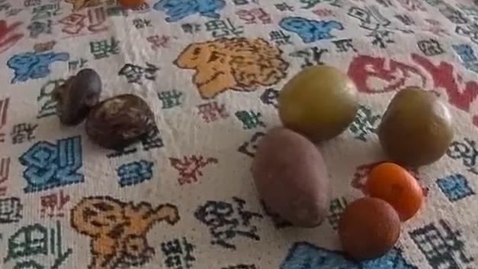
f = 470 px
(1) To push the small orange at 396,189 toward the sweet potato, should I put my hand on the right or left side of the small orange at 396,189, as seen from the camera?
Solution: Right
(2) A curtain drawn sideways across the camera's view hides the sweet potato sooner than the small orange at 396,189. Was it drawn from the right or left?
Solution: Left
